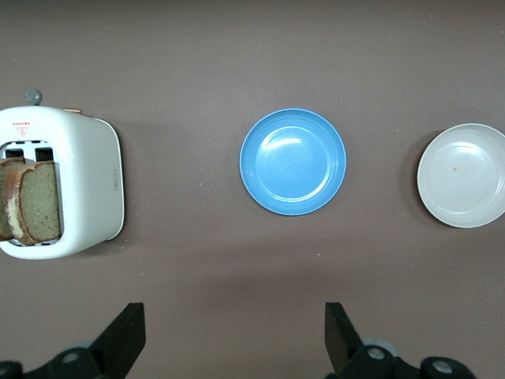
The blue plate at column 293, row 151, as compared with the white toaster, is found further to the right in the image.
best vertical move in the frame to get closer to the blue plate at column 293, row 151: up
